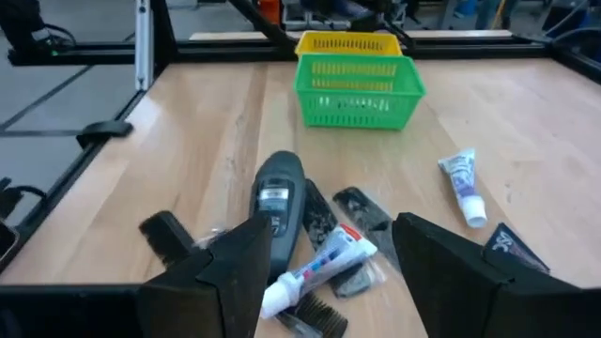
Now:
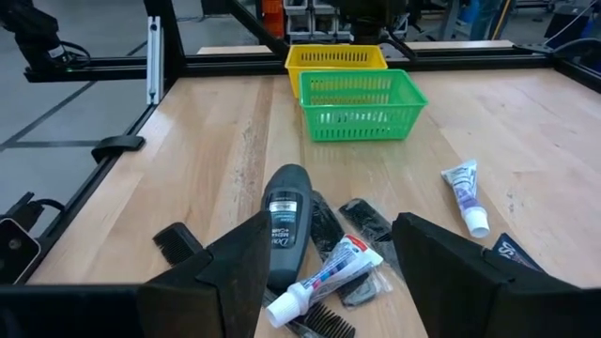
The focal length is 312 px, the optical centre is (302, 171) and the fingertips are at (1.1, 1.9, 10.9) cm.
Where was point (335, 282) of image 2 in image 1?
[327, 272]
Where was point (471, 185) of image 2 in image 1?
[469, 174]
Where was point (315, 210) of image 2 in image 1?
[308, 198]
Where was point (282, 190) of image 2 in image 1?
[273, 177]
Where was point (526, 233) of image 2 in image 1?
[523, 222]
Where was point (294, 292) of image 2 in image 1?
[284, 282]
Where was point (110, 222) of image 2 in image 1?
[94, 210]
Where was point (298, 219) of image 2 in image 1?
[289, 207]
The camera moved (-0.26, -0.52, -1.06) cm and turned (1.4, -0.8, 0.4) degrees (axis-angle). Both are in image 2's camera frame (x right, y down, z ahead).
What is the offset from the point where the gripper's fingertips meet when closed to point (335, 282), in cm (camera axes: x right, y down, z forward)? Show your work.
Same point in image 1: (327, 272)
Lens distortion: small
With the camera's turn undone = (327, 272) rotated by (-1.4, 0.8, -0.4) degrees = (332, 280)
Disparity in x = 332 - 335 = -3 px, too small to triangulate
Depth by eye: about 22.4 cm
Right of the camera = (x - centre x) * depth / focal length = (335 - 302) * 22.4 / 312 = 2.4 cm
Down from the camera = (y - centre y) * depth / focal length = (282 - 171) * 22.4 / 312 = 8.0 cm
Offset = (right, down, depth) - fingertips = (2.4, 8.0, 22.4) - (1.1, 1.9, 10.9) = (1.3, 6.1, 11.5) cm
Between the fingers? no
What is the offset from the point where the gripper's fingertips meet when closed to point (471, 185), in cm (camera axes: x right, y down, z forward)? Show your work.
Same point in image 1: (469, 174)
Lens distortion: small
With the camera's turn undone = (469, 174) rotated by (-1.4, 0.8, -0.4) degrees = (475, 180)
Disparity in y = 180 - 185 = -5 px, too small to triangulate
Depth by eye: about 30.1 cm
Right of the camera: about 16.5 cm
Down from the camera: about 1.3 cm
Offset = (right, down, depth) - fingertips = (16.5, 1.3, 30.1) - (1.1, 1.9, 10.9) = (15.4, -0.6, 19.2) cm
Between the fingers? no
